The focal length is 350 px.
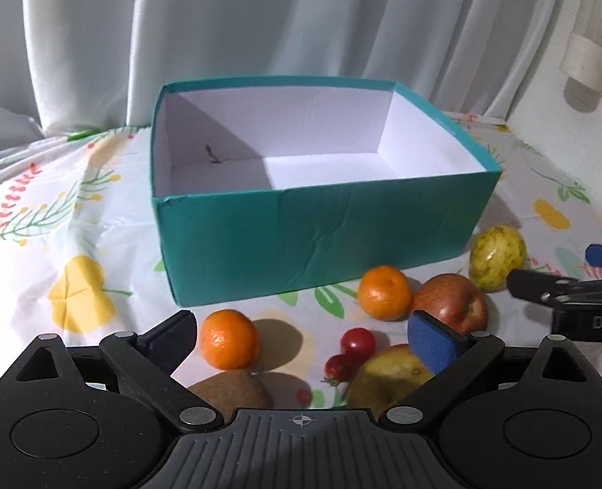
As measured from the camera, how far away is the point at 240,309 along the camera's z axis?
275 mm

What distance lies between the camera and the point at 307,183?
398mm

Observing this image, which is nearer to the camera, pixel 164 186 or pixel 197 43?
pixel 164 186

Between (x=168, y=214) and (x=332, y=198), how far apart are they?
0.103m

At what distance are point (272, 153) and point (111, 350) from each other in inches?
14.61

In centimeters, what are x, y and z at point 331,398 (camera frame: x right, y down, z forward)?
(2.1, 10.9, 23.2)

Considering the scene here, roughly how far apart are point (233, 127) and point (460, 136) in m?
0.252

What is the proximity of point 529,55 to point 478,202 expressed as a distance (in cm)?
49.3

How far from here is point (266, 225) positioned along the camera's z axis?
226 millimetres

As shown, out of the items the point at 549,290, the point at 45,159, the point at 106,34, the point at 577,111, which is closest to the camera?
the point at 549,290

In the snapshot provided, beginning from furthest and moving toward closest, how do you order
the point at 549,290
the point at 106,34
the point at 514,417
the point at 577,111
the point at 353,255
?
the point at 577,111 → the point at 106,34 → the point at 353,255 → the point at 549,290 → the point at 514,417

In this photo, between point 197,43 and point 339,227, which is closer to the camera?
point 339,227

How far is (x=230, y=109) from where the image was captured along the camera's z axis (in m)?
0.368

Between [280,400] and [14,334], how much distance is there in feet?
0.750

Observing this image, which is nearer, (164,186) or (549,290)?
(549,290)

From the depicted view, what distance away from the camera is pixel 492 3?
0.425 metres

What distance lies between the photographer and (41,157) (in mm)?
374

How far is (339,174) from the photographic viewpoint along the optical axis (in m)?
0.419

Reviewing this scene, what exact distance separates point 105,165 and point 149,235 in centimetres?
14.9

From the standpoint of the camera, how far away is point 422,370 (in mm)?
185

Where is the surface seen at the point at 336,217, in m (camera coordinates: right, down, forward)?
(0.024, -0.019, 0.238)

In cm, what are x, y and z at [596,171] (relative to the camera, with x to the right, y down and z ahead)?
(55.3, -12.9, 47.0)

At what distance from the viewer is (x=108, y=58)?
358 mm
